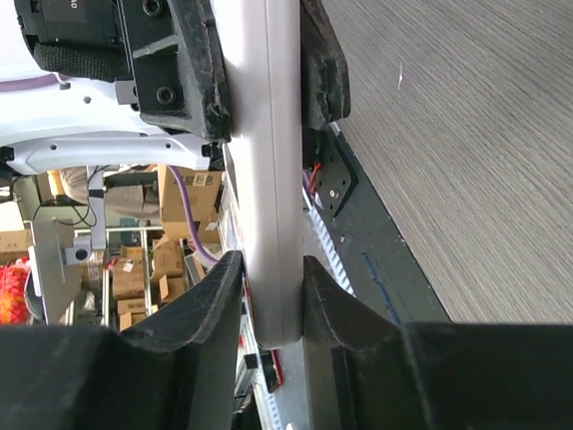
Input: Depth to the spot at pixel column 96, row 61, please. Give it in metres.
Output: ~0.220 metres
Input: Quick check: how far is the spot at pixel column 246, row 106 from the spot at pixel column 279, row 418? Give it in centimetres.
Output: ~65.6 centimetres
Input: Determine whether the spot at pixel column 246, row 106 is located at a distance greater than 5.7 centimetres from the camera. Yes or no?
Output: yes
